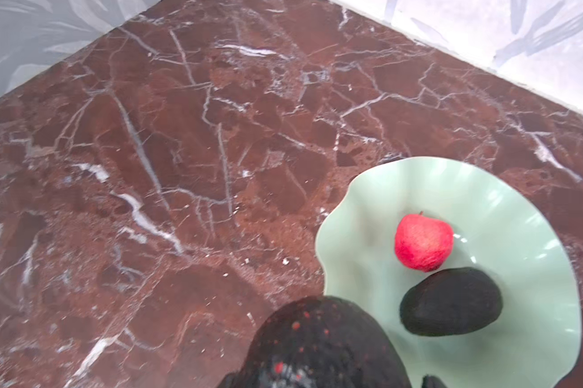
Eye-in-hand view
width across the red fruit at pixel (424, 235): 5 centimeters
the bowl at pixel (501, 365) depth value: 25 centimeters
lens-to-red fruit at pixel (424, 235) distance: 29 centimeters
